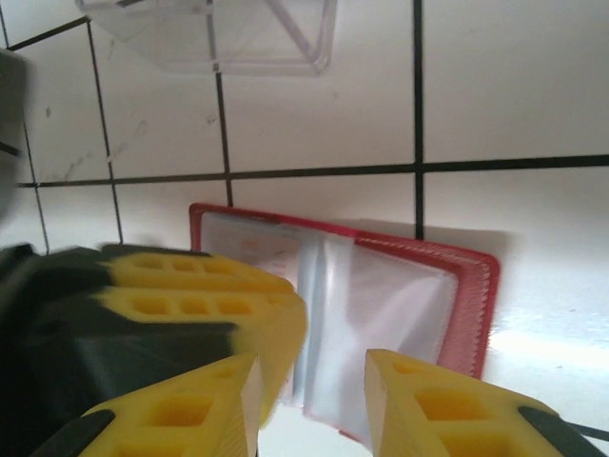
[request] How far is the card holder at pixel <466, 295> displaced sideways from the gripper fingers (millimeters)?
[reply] 62 mm to the right
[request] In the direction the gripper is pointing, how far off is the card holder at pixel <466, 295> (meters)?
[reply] 0.053 m
